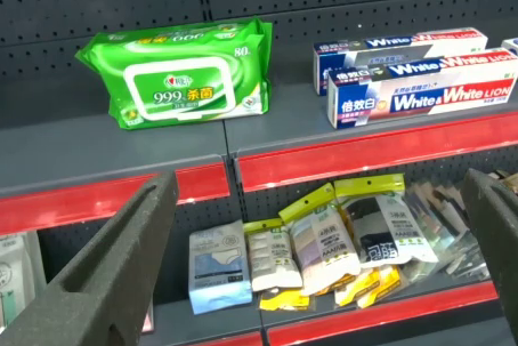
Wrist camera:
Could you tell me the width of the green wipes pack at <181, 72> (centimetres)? about 10.9 centimetres
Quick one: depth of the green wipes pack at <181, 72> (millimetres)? about 417 millimetres
